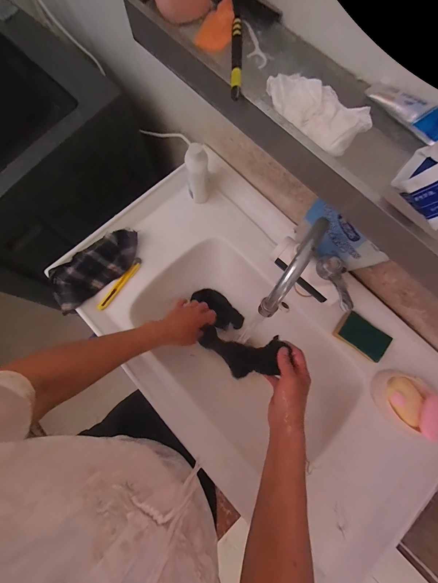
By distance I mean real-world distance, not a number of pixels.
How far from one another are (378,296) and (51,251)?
2.587 feet

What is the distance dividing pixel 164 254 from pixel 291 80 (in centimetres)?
40.3

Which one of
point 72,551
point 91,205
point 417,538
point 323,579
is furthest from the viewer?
point 91,205

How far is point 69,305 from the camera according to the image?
51.4cm

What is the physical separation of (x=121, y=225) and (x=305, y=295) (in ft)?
1.440

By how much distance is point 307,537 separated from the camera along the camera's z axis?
0.297 meters

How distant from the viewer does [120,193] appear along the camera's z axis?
732 mm

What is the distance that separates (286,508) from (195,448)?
218 mm

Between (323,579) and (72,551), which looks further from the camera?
(323,579)

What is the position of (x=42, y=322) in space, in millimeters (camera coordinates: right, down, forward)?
(-517, 92, 746)

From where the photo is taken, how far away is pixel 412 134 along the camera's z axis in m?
0.259

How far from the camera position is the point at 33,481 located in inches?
8.20

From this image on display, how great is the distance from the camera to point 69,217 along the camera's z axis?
651 mm

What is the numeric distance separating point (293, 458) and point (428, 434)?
0.967 ft

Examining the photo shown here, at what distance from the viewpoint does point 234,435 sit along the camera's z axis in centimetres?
49.7

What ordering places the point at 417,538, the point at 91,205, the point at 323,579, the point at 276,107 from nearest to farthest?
the point at 276,107
the point at 323,579
the point at 417,538
the point at 91,205

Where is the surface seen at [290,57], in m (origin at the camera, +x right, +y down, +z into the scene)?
(0.083, -0.271, 0.294)

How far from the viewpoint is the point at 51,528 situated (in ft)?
0.604

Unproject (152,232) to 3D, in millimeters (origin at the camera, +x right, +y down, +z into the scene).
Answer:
(-156, -138, 597)

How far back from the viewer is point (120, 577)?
0.618ft

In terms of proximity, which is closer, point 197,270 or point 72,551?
point 72,551

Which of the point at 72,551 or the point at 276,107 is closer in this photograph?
the point at 72,551

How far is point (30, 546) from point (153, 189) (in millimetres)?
597
